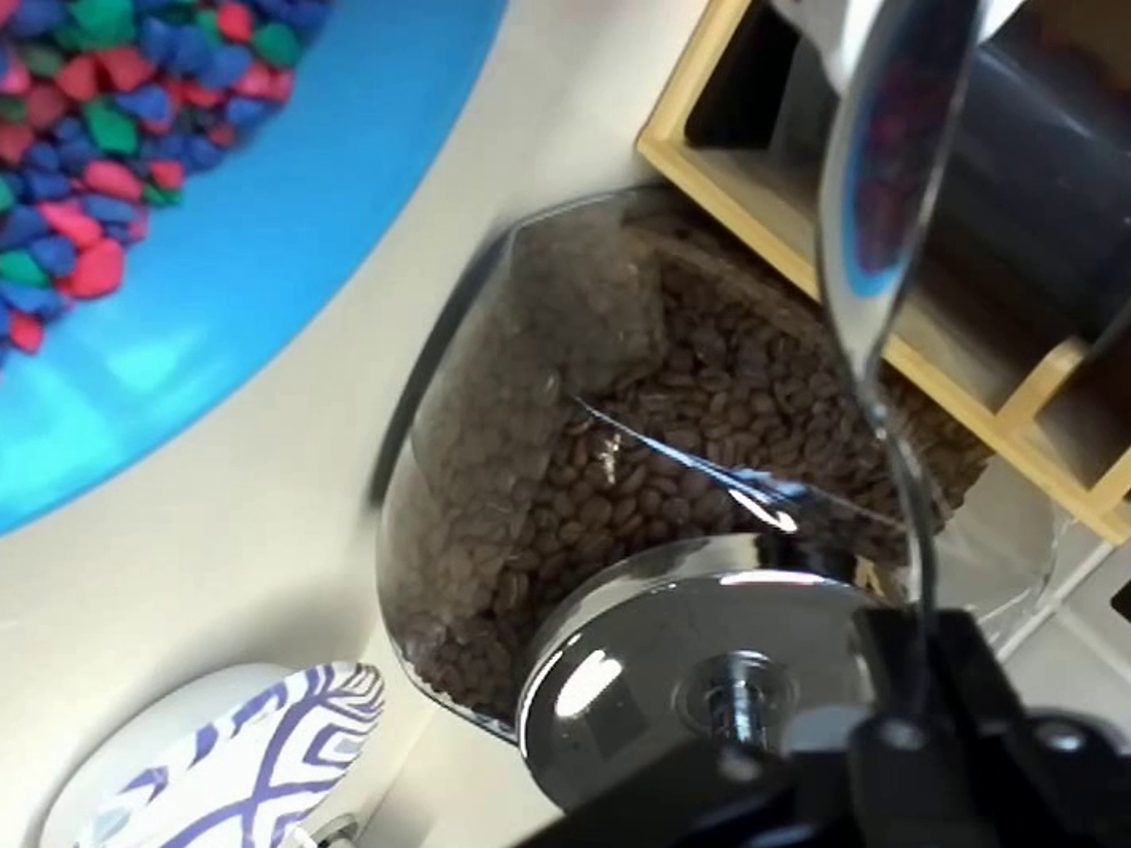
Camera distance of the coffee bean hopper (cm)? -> 31.9cm, roughly.
